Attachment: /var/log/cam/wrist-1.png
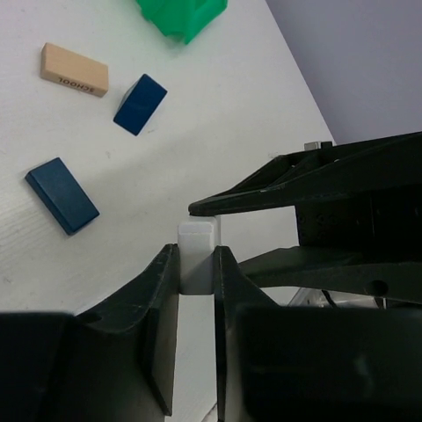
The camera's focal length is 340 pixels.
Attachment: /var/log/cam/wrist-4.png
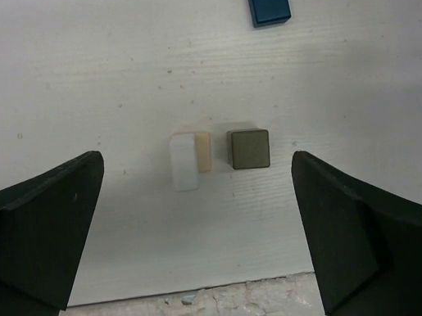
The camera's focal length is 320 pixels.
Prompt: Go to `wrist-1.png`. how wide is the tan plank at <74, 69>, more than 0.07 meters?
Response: no

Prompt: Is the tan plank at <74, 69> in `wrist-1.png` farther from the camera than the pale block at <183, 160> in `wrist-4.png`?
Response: yes

